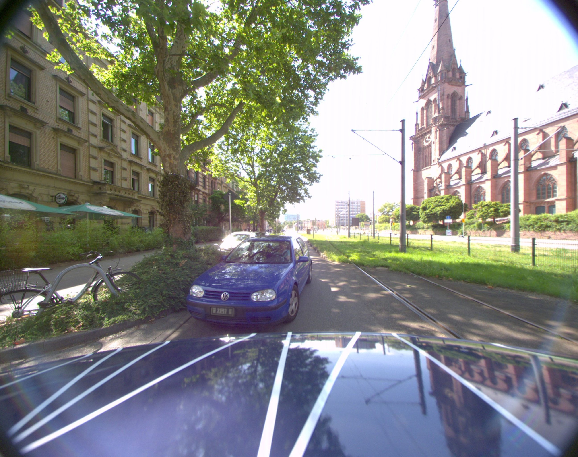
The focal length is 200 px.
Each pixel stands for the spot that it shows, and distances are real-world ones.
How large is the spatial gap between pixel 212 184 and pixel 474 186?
5755 cm

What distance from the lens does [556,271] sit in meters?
6.91

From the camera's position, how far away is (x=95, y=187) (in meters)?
15.5

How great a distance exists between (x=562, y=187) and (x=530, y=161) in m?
7.80

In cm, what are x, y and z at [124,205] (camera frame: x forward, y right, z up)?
(1842, -1504, 226)

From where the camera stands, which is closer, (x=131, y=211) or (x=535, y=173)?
(x=131, y=211)

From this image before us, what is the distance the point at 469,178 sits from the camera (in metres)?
47.1

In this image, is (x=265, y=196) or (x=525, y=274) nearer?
(x=525, y=274)

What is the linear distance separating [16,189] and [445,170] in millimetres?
76082

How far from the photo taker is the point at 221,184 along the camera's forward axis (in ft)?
144

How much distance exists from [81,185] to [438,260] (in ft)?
76.3

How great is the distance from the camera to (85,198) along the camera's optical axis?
15186 millimetres

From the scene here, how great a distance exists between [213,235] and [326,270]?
19.0 metres

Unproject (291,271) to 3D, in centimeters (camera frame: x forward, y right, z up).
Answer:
(379, 3, -77)

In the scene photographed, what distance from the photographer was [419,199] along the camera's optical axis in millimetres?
67642

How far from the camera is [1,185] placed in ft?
35.3

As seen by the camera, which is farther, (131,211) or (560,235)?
(560,235)

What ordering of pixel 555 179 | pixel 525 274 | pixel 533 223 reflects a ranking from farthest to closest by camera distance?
pixel 555 179
pixel 533 223
pixel 525 274

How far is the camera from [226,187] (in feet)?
156

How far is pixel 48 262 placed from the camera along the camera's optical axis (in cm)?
785

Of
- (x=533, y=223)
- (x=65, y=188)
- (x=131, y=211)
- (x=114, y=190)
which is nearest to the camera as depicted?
(x=65, y=188)

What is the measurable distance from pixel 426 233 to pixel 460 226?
9145 millimetres

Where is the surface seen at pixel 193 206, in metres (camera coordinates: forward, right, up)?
(26.09, -12.38, 3.15)
